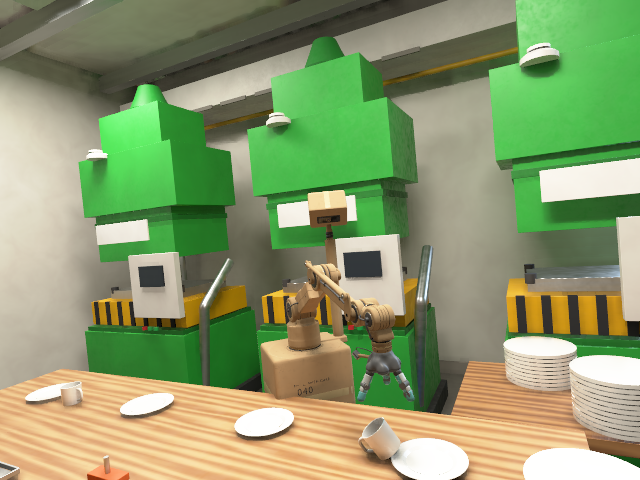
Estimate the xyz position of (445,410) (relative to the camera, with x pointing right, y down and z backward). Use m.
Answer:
(1.034, 1.404, -3.348)

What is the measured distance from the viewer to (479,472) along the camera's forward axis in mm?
1122

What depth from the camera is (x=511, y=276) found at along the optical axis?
151.15 inches

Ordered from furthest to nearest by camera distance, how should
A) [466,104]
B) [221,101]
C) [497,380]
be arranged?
1. [221,101]
2. [466,104]
3. [497,380]

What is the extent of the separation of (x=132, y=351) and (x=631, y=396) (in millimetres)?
3608

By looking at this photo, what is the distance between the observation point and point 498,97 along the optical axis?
96.29 inches

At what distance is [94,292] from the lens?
5038 mm

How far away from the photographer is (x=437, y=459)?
3.910 ft

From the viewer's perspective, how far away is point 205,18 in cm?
419.4

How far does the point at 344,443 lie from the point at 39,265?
176.99 inches

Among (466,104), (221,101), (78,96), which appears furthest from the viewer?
(78,96)

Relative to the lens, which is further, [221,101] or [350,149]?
[221,101]

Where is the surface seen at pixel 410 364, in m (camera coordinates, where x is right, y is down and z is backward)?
(0.616, 0.847, -2.766)

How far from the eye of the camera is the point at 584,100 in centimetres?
225.7

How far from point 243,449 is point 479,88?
12.236 feet

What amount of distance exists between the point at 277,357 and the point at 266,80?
10.698 ft

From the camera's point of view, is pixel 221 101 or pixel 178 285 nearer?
pixel 178 285

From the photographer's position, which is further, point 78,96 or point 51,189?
point 78,96

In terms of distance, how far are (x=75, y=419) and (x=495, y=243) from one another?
354.2 cm

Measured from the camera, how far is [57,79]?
4809mm

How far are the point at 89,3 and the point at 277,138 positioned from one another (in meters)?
1.963

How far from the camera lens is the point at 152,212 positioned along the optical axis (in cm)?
363.2

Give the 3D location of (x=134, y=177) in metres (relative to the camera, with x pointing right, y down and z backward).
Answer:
(-1.664, -0.561, -3.646)
